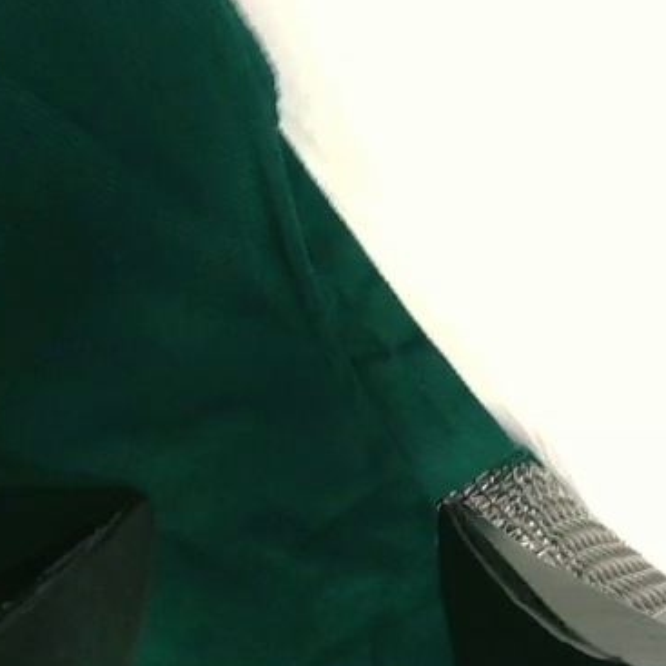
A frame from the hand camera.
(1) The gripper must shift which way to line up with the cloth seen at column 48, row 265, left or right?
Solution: left
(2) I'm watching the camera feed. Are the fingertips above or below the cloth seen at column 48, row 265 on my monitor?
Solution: below
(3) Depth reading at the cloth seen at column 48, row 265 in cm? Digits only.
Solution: 10.8
